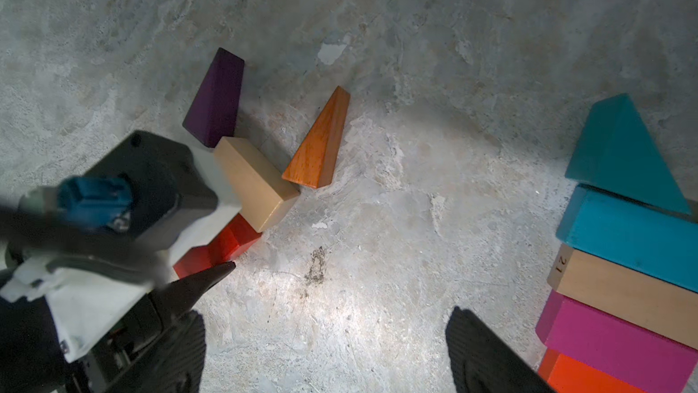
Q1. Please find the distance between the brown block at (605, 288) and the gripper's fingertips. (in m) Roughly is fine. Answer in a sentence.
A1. From the end effector fingertips to the brown block at (605, 288) it is 0.16 m.

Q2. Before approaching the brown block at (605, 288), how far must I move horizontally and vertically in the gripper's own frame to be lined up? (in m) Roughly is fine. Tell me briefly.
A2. Shift 0.14 m to the right and 0.03 m down.

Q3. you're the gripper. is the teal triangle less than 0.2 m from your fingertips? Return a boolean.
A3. true

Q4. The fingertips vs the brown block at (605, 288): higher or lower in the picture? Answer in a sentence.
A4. The fingertips are lower in the picture.

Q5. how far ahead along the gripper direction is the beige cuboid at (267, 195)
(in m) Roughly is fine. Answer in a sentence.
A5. The approach-axis offset between the TCP and the beige cuboid at (267, 195) is 0.11 m.

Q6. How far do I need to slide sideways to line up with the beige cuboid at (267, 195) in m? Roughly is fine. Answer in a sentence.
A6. Compared with the fingertips, the beige cuboid at (267, 195) sits off to the side by 0.04 m to the left.

